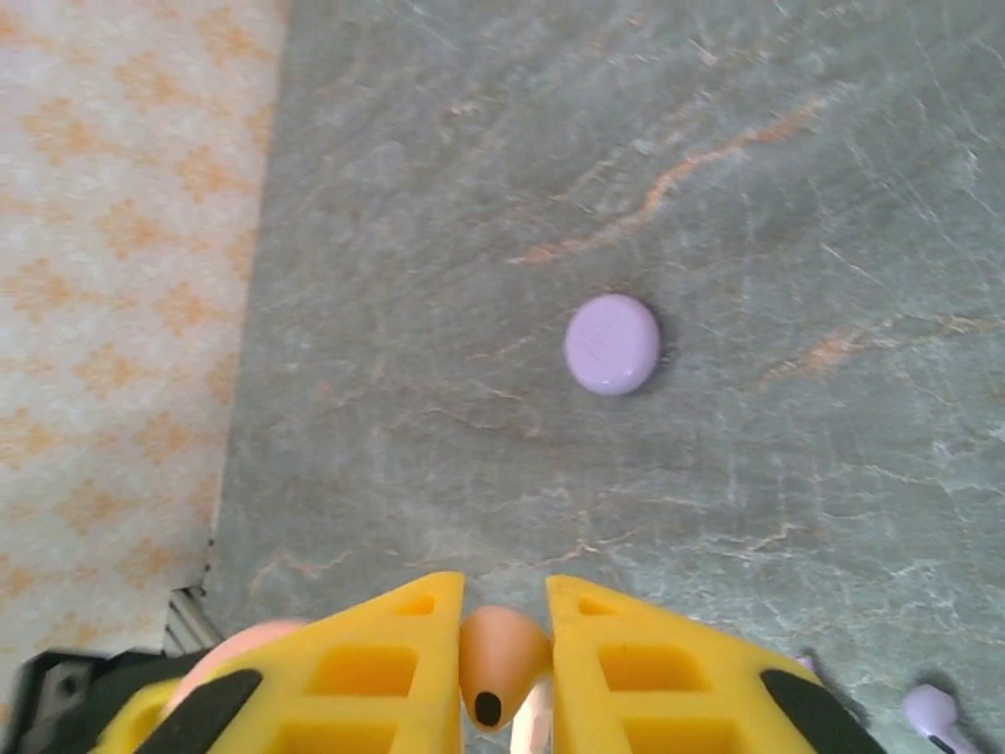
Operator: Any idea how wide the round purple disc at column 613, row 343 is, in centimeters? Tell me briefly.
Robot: 4.9 cm, roughly.
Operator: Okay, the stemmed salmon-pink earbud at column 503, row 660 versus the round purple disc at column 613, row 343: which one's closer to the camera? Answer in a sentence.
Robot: I'd say the stemmed salmon-pink earbud.
